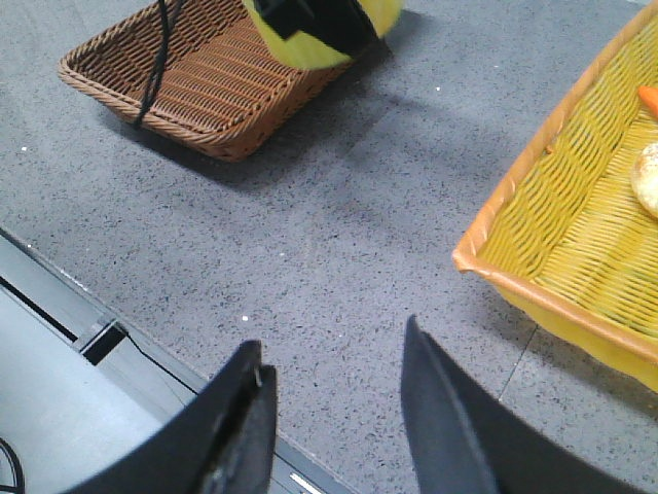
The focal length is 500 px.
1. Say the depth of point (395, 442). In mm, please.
Its depth is about 310 mm.
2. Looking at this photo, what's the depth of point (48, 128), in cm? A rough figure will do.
Maybe 56 cm.
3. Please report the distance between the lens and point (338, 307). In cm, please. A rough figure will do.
Roughly 37 cm.
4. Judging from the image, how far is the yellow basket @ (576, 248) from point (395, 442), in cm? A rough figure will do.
It comes to 19 cm.
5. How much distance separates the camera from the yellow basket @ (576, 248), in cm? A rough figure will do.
Estimated at 37 cm.
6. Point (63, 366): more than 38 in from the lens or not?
Yep
